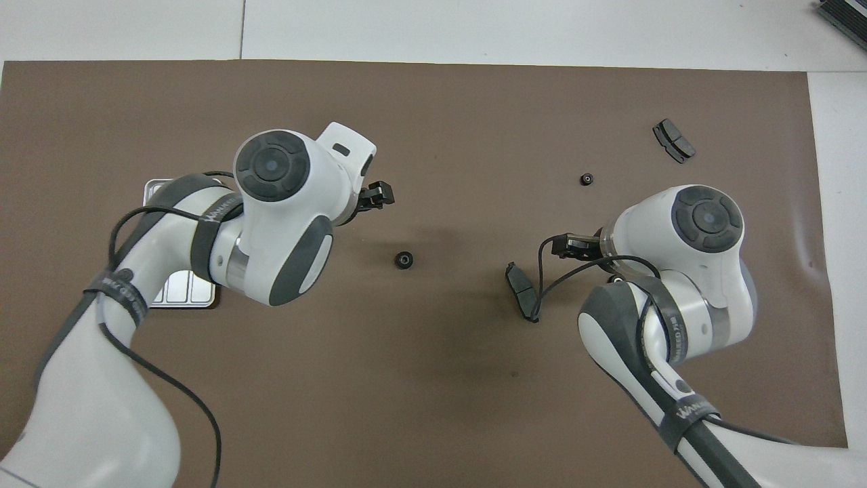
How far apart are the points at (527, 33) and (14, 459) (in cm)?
97.7
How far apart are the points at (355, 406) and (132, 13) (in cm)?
89.9
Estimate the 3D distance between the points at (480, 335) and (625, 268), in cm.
33.7
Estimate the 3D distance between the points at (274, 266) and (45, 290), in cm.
68.9
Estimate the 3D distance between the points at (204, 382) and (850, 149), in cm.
130.3
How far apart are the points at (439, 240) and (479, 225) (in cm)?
8.3
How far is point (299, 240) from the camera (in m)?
0.464
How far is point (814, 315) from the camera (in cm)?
86.2
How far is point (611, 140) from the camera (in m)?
0.904
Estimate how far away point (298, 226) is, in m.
0.460
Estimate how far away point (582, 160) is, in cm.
90.1
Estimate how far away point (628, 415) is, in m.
0.841
